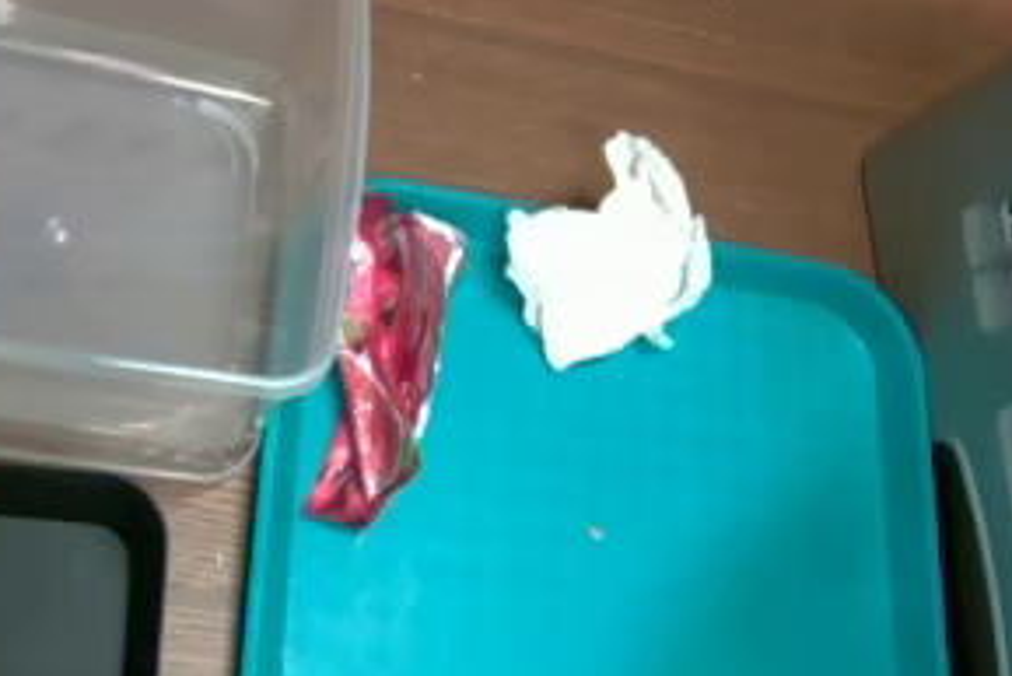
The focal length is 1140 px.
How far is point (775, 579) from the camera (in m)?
0.49
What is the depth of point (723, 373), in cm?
51.2
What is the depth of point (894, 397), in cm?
52.3
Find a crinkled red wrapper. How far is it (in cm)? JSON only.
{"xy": [407, 250], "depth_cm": 46.3}
